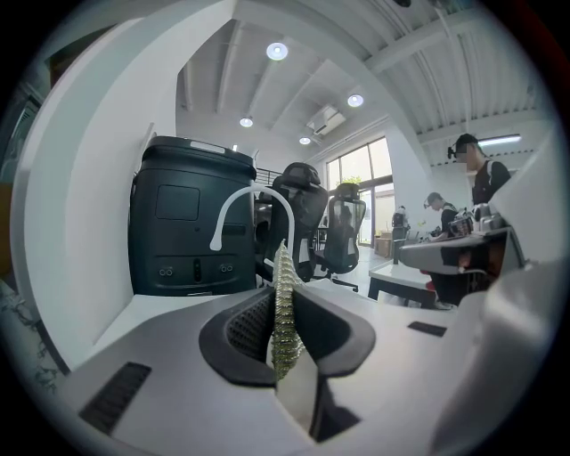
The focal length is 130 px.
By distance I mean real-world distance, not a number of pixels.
distance from the spot at 248,313 to the spot at 175,149 is roughly 539 mm
By my estimate, the spot at 248,313 is 69 mm from the camera.
The z-distance from the camera to the spot at 220,133 is 4146 mm.
Seen from the camera, the spot at 217,252 lies at a depth of 485 mm.
